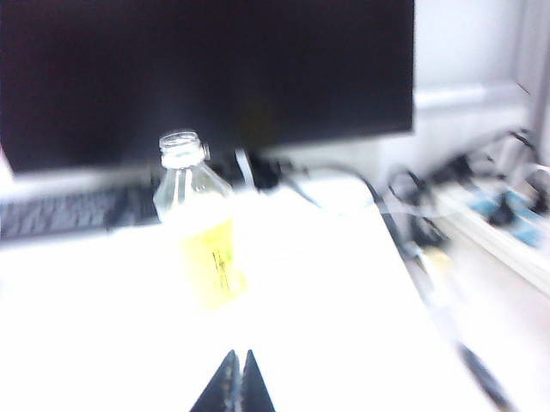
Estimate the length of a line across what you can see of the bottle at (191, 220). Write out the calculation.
Real size ≈ 5.2 cm
Edge pixels: (169, 230), (231, 202)
Size in pixels = sqrt((231 - 169)^2 + (230 - 202)^2) = 68 px
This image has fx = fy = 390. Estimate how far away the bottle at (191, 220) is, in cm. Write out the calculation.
Depth = focal length * real size / size in pixels = 390 * 5.2 / 68 = 29.8 cm
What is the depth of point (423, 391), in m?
0.266
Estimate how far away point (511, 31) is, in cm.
55.1
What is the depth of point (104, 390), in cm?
30.7
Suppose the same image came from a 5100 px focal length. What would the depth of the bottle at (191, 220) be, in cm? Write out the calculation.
Depth = focal length * real size / size in pixels = 5100 * 5.2 / 68 = 390.0 cm
